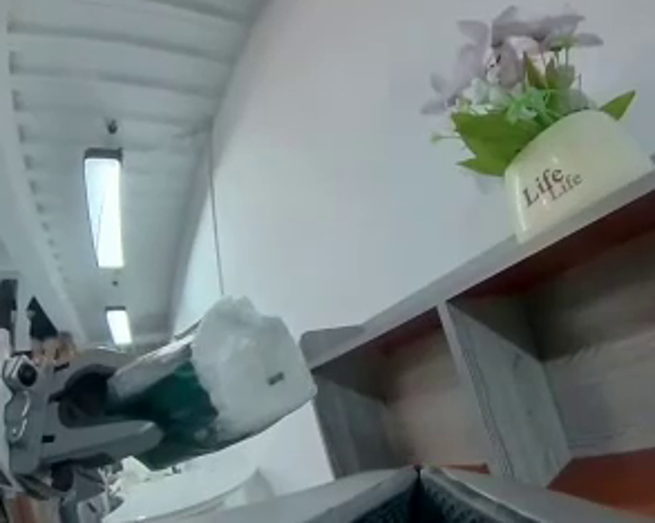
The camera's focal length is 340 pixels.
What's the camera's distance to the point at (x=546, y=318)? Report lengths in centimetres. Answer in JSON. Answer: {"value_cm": 31.3}
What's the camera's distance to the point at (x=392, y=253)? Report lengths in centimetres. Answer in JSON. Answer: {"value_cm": 55.0}
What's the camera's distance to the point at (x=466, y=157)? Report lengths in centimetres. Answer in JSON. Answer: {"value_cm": 42.2}
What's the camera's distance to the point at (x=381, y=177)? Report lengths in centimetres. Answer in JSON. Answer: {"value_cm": 58.5}
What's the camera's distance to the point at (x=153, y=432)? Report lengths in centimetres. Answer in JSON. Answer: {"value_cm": 23.0}
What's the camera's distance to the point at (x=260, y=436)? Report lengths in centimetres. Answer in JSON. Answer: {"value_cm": 122.6}
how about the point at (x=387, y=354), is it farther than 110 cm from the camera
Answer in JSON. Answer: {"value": false}
